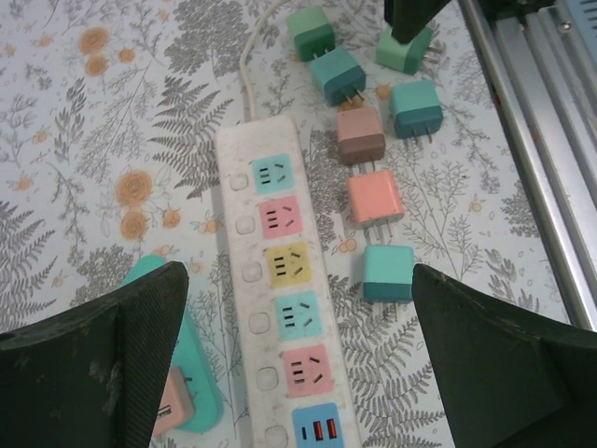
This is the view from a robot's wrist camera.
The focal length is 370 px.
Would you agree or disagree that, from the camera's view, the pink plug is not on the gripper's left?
disagree
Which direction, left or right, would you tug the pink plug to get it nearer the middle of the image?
right
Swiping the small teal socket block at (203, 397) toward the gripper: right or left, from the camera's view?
right
